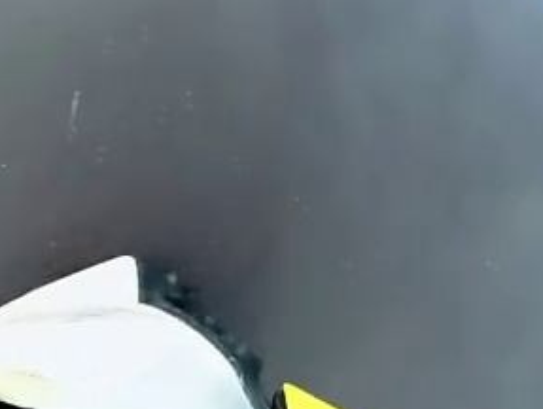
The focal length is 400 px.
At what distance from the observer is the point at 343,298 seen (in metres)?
0.161

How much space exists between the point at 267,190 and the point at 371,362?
0.086 m

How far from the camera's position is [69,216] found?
0.477ft

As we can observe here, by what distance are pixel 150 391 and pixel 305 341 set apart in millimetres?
88

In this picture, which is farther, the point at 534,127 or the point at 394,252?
the point at 534,127

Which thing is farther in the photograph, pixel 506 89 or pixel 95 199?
pixel 506 89

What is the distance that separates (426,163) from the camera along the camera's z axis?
179 millimetres

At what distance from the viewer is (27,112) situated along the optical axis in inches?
5.85

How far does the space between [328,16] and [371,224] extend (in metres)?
0.104

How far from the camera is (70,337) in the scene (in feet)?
0.279

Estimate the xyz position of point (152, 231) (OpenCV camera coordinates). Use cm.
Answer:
(-4.6, 1.0, 15.1)

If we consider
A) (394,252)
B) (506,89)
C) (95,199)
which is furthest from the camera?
(506,89)

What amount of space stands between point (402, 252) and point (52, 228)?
0.148 m

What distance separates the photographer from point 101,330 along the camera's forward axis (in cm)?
9.0

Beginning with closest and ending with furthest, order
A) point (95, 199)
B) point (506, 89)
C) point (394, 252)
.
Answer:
point (95, 199)
point (394, 252)
point (506, 89)

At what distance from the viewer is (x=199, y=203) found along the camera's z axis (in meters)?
0.156

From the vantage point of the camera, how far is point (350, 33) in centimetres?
18.4

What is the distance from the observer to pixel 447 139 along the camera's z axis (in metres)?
0.184

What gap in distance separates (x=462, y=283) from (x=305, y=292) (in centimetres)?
7.9

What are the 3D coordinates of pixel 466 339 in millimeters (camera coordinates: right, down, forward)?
(95, 63, 170)

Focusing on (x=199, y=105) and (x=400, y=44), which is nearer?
(x=199, y=105)

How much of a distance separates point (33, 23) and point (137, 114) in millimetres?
78

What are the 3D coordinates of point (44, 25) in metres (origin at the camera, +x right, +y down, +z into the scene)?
(-0.107, -0.088, 0.156)
